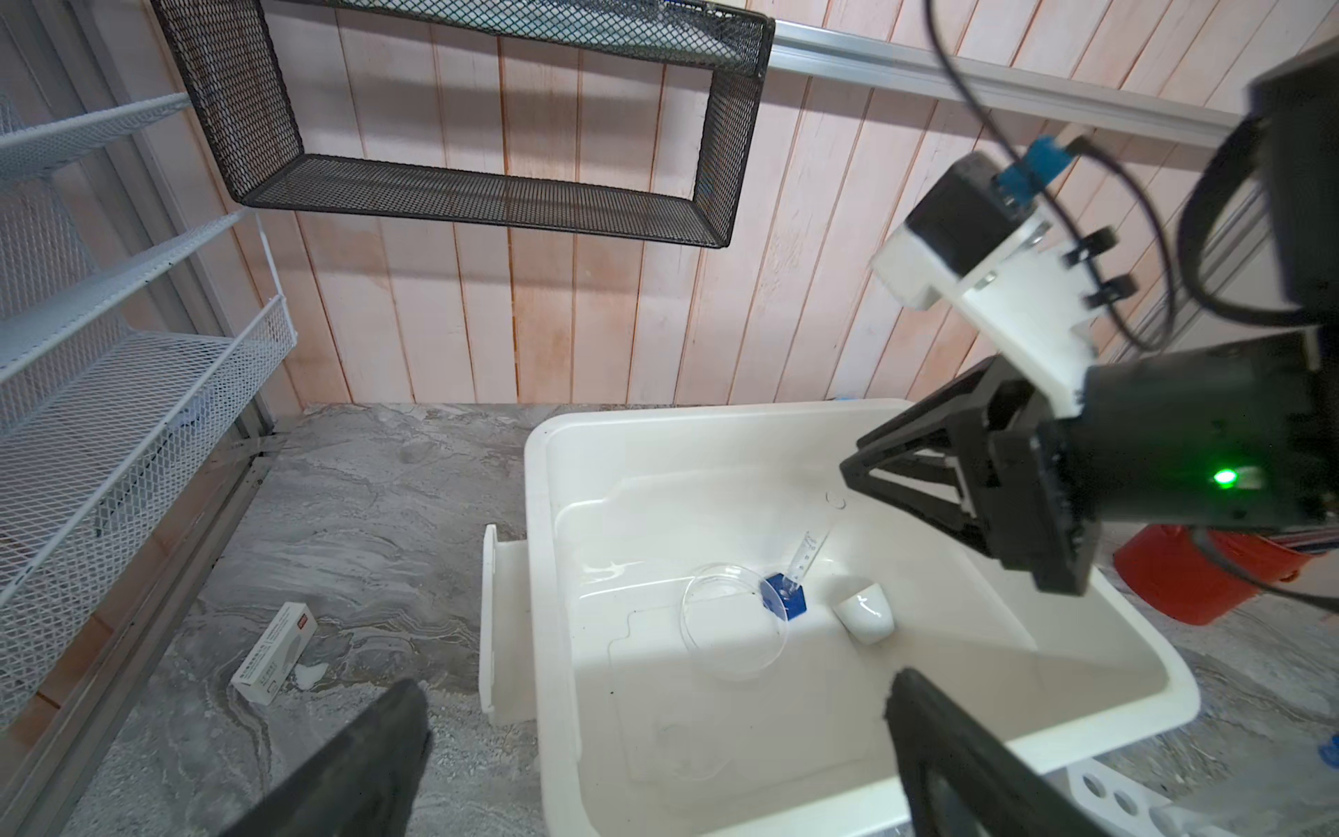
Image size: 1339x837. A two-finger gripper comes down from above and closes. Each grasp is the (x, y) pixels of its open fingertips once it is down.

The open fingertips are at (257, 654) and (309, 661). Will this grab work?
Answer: Yes

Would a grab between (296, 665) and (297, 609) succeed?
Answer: No

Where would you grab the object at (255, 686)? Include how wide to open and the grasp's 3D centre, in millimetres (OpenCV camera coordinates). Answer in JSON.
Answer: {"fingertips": [[226, 713], [332, 612]], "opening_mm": 78, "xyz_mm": [-270, 153, 339]}

